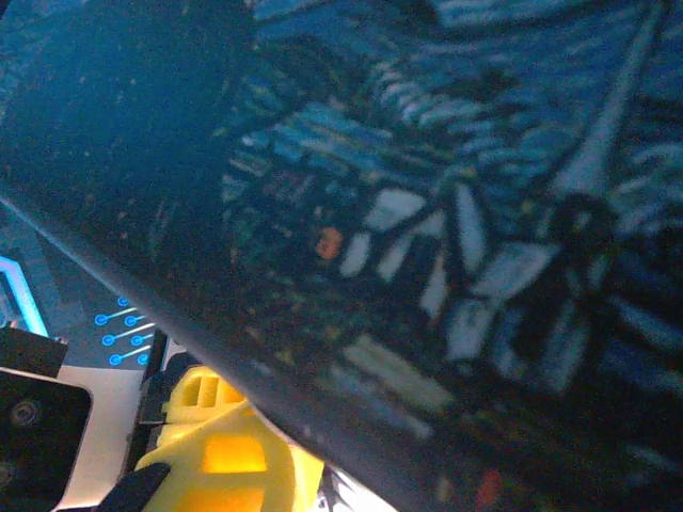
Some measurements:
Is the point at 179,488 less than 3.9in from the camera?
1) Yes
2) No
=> 1
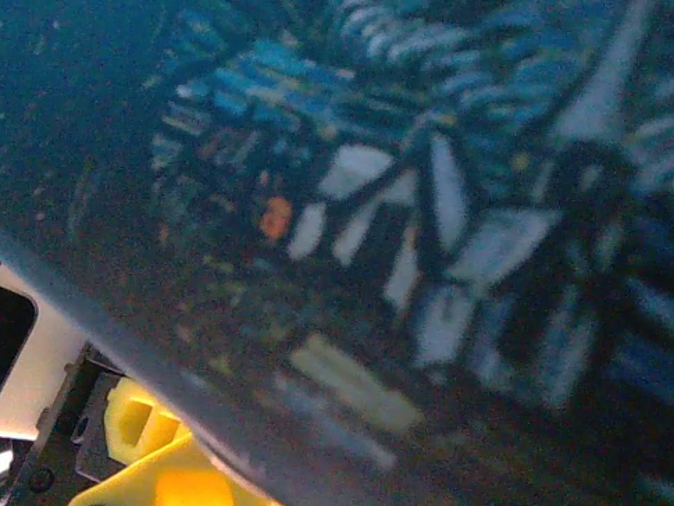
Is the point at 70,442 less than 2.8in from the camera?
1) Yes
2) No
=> 2
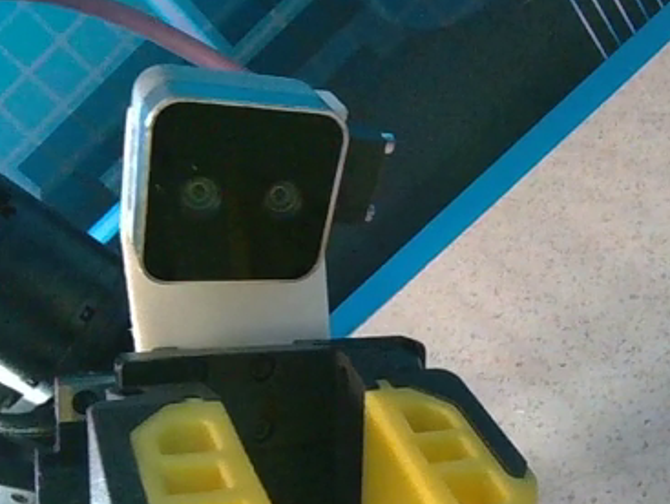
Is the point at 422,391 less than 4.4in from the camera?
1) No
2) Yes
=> 1
